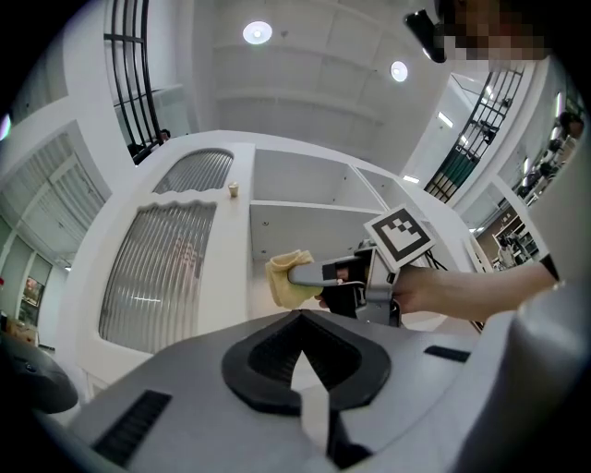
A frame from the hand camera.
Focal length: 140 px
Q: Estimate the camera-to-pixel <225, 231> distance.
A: 202 millimeters
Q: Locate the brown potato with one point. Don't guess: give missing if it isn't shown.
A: missing
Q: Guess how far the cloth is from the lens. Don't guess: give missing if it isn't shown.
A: 209 millimeters
